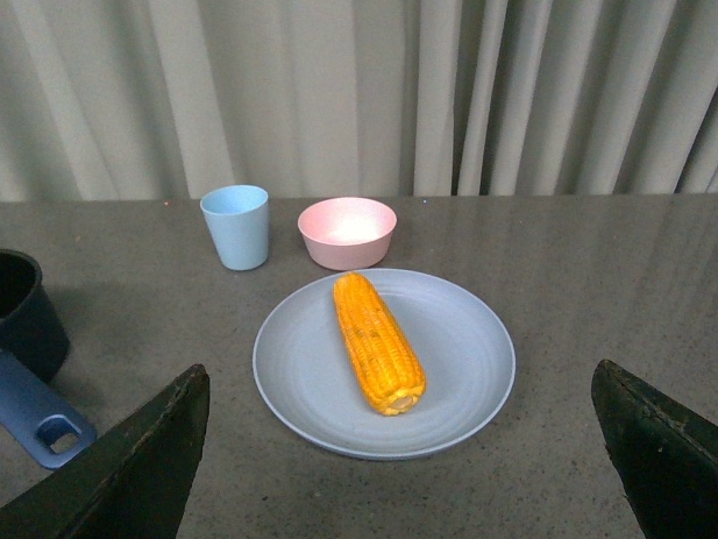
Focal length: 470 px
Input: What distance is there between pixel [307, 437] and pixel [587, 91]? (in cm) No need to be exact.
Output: Around 62 cm.
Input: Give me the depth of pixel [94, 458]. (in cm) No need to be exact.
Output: Around 7 cm.
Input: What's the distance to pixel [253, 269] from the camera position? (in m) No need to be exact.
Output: Around 0.56 m.
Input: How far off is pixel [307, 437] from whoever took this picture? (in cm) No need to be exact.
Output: Around 33 cm.
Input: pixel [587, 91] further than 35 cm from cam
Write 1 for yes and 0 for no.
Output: 1
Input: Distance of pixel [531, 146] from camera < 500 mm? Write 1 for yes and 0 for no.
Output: 0
